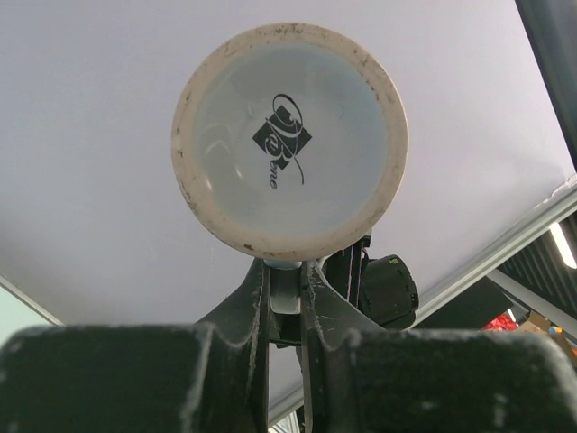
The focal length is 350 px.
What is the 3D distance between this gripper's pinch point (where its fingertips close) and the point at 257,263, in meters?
0.02

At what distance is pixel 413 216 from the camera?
69.4 centimetres

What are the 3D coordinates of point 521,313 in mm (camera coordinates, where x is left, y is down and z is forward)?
(-2917, 1193, 4424)

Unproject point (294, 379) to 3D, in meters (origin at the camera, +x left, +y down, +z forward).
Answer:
(-0.006, 0.350, 0.769)

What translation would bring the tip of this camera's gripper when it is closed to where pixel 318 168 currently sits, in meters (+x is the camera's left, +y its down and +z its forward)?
(-0.009, -0.032, -0.050)

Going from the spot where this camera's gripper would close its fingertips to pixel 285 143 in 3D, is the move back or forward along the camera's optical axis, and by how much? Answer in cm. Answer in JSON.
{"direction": "back", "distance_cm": 5.1}

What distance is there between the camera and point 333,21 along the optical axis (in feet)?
1.80

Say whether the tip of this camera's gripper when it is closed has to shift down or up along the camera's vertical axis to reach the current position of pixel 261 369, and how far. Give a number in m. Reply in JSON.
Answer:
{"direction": "down", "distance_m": 0.019}

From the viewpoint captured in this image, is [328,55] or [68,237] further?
[68,237]

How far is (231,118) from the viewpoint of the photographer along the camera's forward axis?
0.10 metres

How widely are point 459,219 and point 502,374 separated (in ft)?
2.49

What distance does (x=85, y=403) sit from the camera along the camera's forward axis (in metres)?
0.03

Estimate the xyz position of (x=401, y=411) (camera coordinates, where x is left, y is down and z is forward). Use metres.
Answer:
(-0.009, 0.016, 0.029)

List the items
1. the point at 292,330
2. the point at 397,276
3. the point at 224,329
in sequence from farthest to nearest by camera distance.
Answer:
the point at 397,276 > the point at 292,330 > the point at 224,329

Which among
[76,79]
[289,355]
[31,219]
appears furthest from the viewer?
[289,355]

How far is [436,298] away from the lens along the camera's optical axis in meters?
0.74

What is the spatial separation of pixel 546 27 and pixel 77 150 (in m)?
2.59

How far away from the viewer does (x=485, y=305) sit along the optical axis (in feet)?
2.78

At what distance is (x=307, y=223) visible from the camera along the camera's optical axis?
0.323 feet

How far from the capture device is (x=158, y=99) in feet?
1.77

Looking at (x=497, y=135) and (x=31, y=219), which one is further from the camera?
(x=497, y=135)

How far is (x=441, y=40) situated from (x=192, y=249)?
561 mm

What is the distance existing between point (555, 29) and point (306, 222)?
272.9 cm

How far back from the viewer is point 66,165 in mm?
547

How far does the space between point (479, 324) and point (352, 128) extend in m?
0.91

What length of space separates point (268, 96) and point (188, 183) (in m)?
0.03

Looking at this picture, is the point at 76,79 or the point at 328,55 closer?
the point at 328,55
